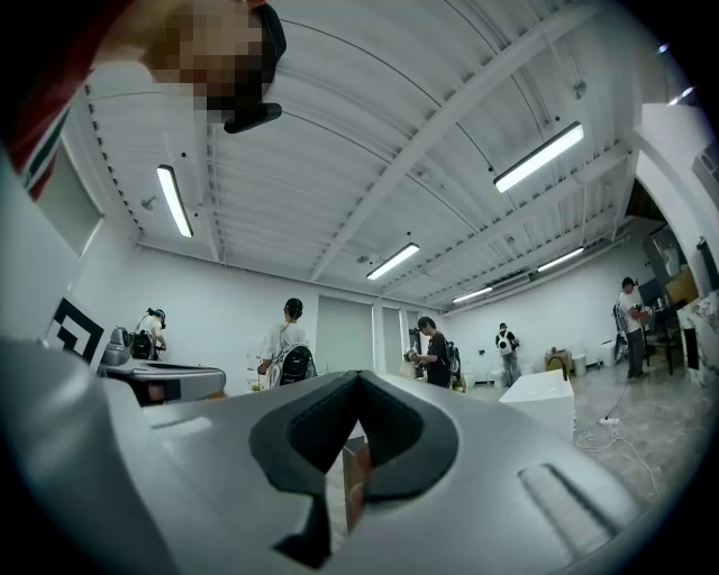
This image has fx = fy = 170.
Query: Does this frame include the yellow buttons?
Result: no
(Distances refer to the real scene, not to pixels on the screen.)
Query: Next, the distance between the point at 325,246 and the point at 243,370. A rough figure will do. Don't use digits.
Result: two hundred fifty centimetres
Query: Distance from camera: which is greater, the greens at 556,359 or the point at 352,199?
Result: not in view
